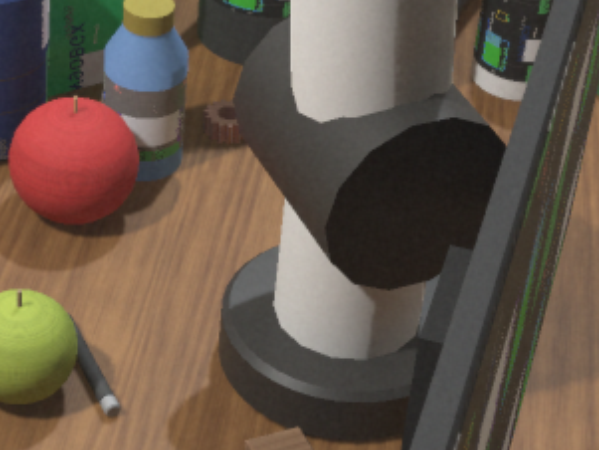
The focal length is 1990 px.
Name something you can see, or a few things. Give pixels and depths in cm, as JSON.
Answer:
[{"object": "pen", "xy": [96, 377], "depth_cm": 106.1}]

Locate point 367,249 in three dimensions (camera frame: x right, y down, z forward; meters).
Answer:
(0.033, 0.012, 0.976)

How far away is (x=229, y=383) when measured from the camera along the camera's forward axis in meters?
1.07

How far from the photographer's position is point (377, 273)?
989 mm

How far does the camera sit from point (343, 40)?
0.93 m

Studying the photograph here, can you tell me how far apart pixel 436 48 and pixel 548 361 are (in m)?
0.25

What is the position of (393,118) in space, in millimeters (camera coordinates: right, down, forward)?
(44, -51, 944)

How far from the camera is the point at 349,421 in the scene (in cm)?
103.9

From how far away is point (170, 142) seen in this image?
3.950 ft

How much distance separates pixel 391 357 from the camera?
1.05m

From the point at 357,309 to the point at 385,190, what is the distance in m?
0.10

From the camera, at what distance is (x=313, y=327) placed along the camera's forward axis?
1044mm

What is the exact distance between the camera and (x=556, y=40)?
534 mm
